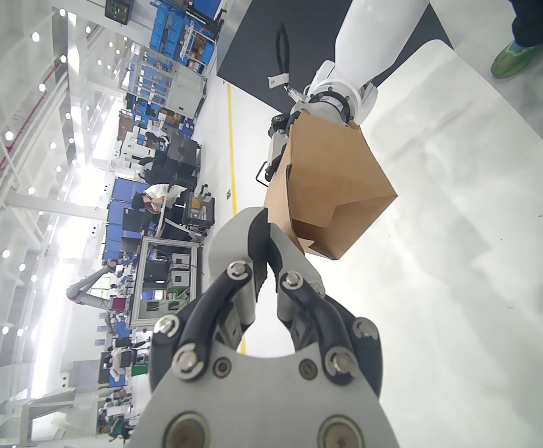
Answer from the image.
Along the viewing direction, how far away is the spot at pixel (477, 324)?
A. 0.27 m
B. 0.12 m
A
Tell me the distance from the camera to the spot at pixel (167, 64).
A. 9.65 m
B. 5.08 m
B
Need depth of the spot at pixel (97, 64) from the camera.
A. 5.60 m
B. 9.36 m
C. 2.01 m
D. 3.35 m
A
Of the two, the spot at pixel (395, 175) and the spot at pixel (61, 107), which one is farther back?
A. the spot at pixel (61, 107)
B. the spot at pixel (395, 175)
A
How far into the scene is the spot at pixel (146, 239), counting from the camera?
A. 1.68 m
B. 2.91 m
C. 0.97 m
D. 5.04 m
B
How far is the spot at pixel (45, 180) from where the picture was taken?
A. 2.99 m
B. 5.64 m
B
